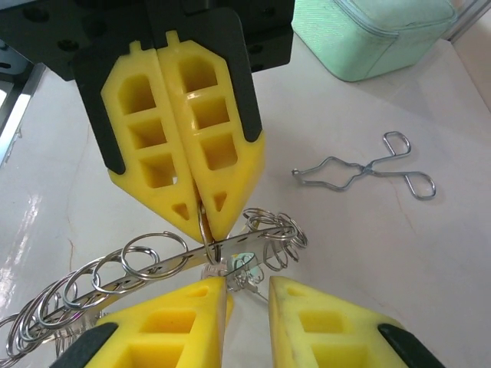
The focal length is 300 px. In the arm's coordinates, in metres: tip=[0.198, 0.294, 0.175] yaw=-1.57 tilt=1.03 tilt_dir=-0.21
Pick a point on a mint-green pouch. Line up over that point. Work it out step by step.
Mint-green pouch: at (362, 38)
Going straight down, the gripper lands at: (175, 330)
Offset right in the picture ≈ 0.193 m
Offset up in the picture ≈ 0.351 m
Picture right, in the arm's axes = (cos(yaw), sin(yaw)) = (cos(-1.57), sin(-1.57)) = (0.001, -1.000)
Picture up, in the arm's axes = (-sin(yaw), cos(yaw)) = (1.000, 0.001)
Move = offset right × picture right + offset up × picture up = 0.193 × (0.001, -1.000) + 0.351 × (1.000, 0.001) = (0.351, -0.193) m
Goal = tip + move = (0.198, 0.294) + (0.351, -0.193) = (0.549, 0.101) m
Distance to move = √(0.351² + (-0.193)²) = 0.401 m
Lined up before the move (within 0.02 m)? 0.401 ≥ 0.02, so no
